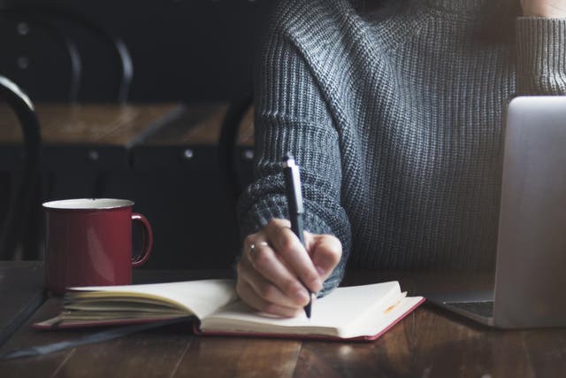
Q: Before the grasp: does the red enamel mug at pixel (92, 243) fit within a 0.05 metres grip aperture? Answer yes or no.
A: No.
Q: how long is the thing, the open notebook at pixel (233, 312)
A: Approx. 0.32 metres.
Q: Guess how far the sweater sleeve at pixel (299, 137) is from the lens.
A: Approx. 1.47 metres.
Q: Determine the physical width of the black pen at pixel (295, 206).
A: Approx. 0.01 metres.
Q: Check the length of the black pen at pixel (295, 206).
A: Approx. 0.14 metres.
